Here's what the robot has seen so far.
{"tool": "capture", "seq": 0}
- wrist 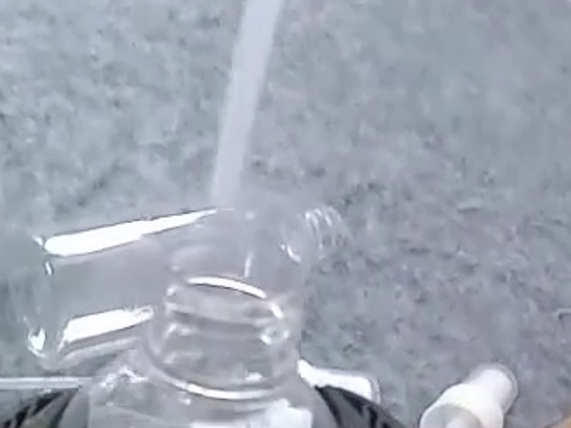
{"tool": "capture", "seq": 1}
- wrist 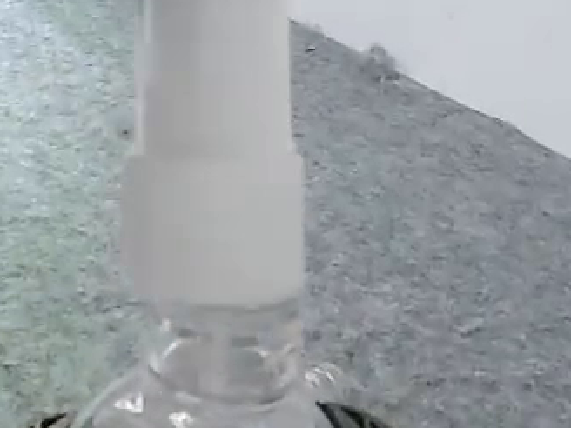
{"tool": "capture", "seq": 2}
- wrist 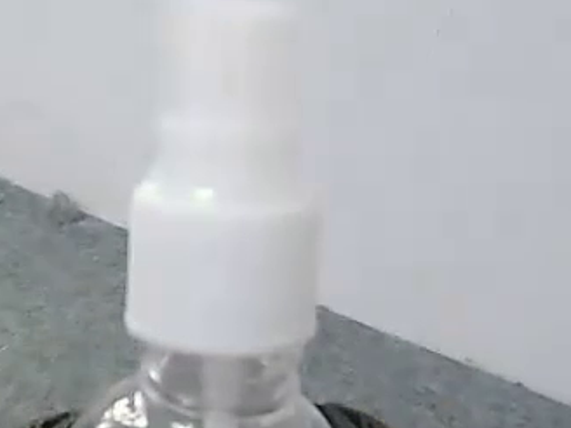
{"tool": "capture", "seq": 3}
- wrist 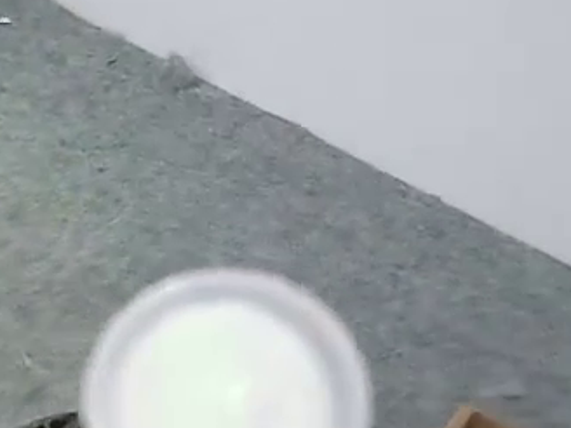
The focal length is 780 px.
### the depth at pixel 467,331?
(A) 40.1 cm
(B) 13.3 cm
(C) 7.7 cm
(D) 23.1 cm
A

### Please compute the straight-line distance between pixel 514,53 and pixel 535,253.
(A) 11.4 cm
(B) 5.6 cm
A

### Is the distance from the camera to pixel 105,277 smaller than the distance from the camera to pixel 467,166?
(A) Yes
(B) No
A

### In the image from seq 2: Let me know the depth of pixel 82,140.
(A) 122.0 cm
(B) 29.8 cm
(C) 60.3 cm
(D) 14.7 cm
C

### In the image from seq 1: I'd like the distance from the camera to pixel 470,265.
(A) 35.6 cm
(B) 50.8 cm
A

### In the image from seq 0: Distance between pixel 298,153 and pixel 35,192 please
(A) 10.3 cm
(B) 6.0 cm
A

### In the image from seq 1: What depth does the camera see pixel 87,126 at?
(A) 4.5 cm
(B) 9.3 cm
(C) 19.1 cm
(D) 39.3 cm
D

